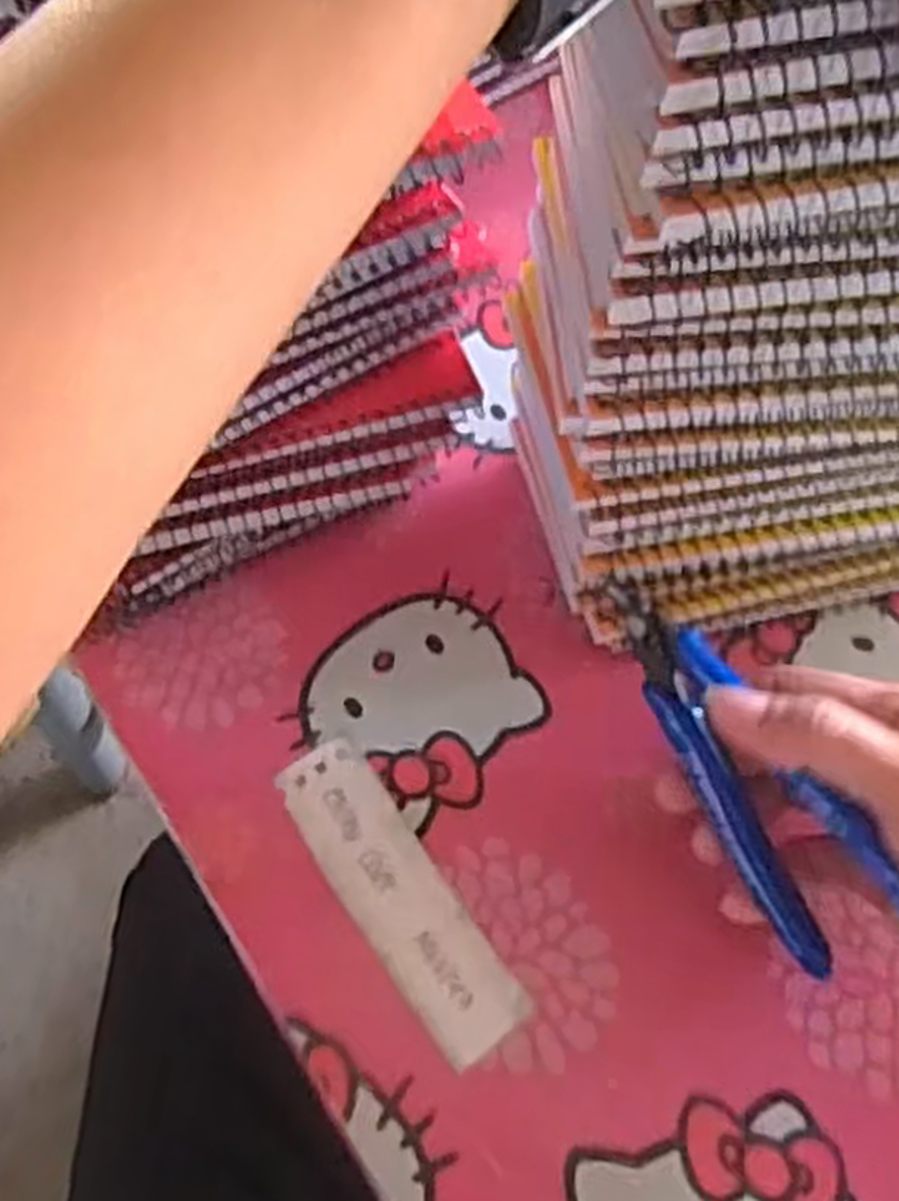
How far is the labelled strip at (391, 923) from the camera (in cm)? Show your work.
Opposite edges: (298, 757), (498, 1048)
Real size ≈ 11.5 cm
Size in the image = sqrt((498 - 298)^2 + (1048 - 757)^2) = 353 px
Focal length ≈ 1130 px
Depth = focal length * real size / size in the image = 1130 * 11.5 / 353 = 36.8 cm
